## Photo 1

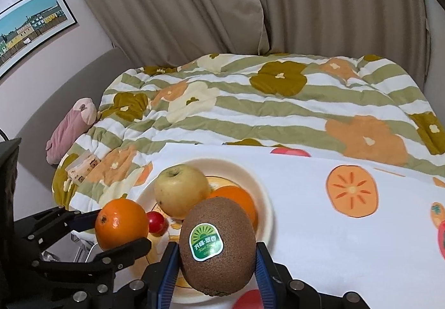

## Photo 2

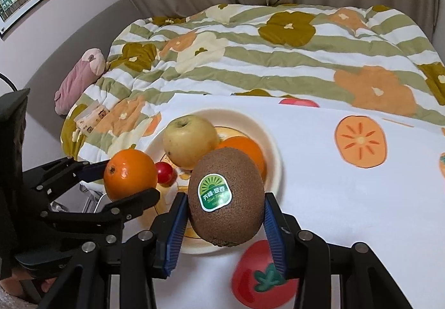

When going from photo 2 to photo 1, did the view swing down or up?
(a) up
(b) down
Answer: (a) up
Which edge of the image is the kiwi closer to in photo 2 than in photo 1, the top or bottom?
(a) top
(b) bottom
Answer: (a) top
